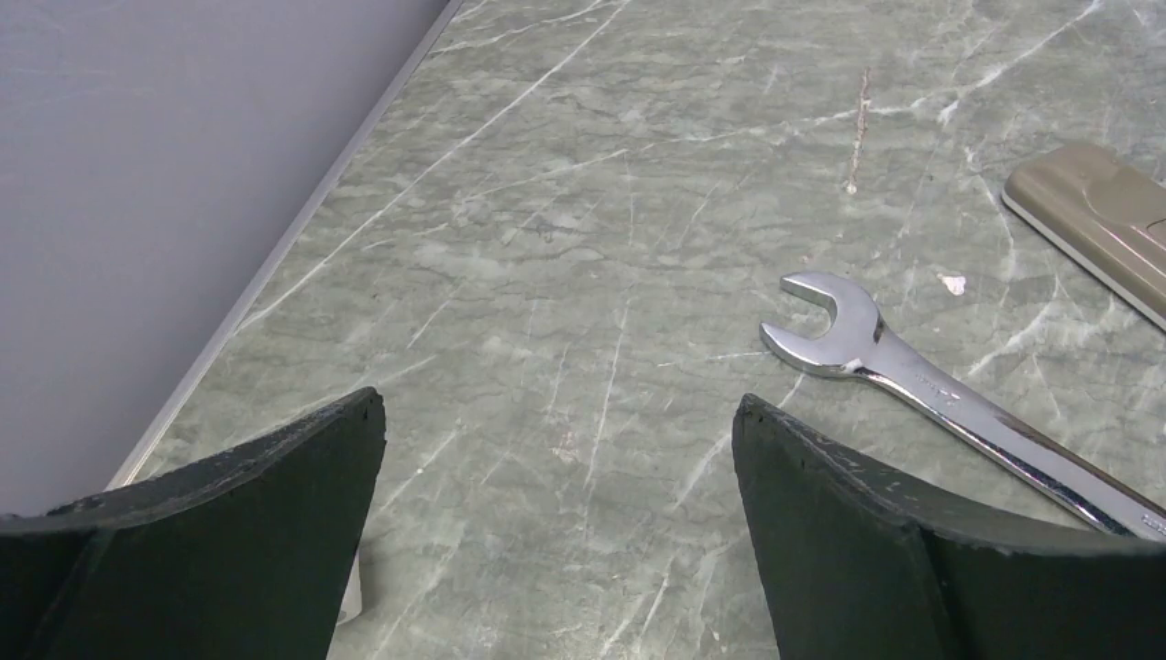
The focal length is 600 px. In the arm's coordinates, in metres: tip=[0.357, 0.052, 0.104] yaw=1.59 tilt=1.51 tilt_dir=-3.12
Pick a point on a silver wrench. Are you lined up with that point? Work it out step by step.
Silver wrench: pixel (860, 351)
Where the gripper would land if it went straight down: (589, 519)
Gap right in the image ≈ 0.110 m
Gap up in the image ≈ 0.061 m
Image right, in the arm's axes = (cos(yaw), sin(yaw)) = (cos(1.59), sin(1.59)) = (-0.019, 1.000)
Image up, in the arm's axes = (-sin(yaw), cos(yaw)) = (-1.000, -0.019)
Move = gap right × image right + gap up × image up = 0.110 × (-0.019, 1.000) + 0.061 × (-1.000, -0.019) = (-0.063, 0.109) m
Goal = tip + move = (0.357, 0.052) + (-0.063, 0.109) = (0.294, 0.161) m
Distance to move = √((-0.063)² + 0.109²) = 0.126 m
Lined up (within 0.02 m)? 0.126 ≥ 0.02, so no
